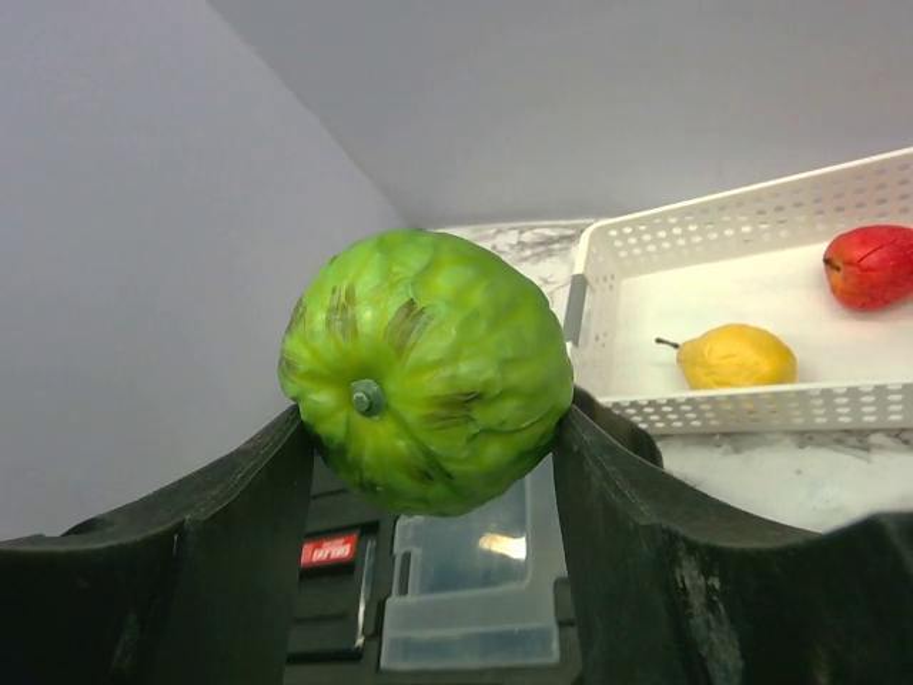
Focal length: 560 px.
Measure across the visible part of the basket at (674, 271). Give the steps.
True size ≈ 21.5 cm
Opposite edges: (737, 190), (743, 431)
Size in pixels = √((743 − 737)² + (431 − 190)²) = 241 px
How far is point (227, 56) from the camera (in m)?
0.700
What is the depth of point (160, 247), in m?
0.669
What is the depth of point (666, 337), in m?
0.548
